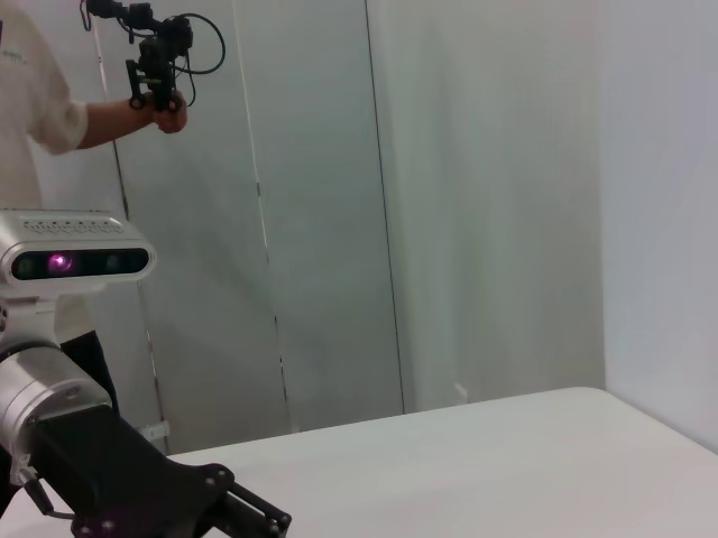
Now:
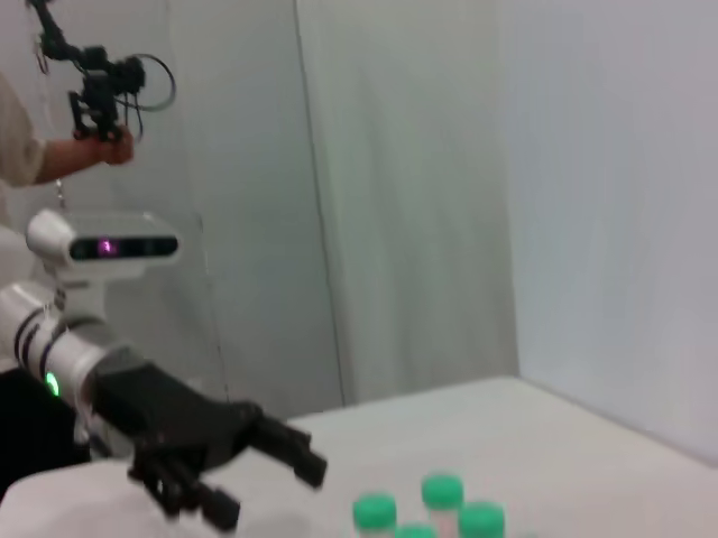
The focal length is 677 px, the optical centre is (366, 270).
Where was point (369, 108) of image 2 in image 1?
[439, 71]
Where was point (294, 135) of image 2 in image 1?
[357, 100]
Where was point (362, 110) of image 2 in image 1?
[431, 73]
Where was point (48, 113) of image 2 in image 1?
[106, 75]
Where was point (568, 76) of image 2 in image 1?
[691, 29]
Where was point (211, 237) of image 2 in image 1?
[268, 207]
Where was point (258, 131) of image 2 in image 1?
[320, 96]
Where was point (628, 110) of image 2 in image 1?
out of view
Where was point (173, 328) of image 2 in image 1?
[228, 300]
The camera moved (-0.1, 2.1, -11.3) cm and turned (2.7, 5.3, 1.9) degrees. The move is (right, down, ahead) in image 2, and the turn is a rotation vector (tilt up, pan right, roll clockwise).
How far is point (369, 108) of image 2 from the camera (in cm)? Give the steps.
In image 1: (439, 71)
Lens distortion: small
Without the rotation = (439, 71) rotated by (-2.7, -5.3, -1.9) degrees = (370, 105)
Disparity in y = 105 - 108 = -3 px, too small to triangulate
Depth ~ 161.8 cm
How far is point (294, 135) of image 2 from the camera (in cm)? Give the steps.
In image 1: (357, 100)
Lens distortion: small
Without the rotation = (357, 100) rotated by (-2.7, -5.3, -1.9) degrees = (289, 134)
Disparity in x = 289 - 294 = -5 px, too small to triangulate
Depth ~ 208.7 cm
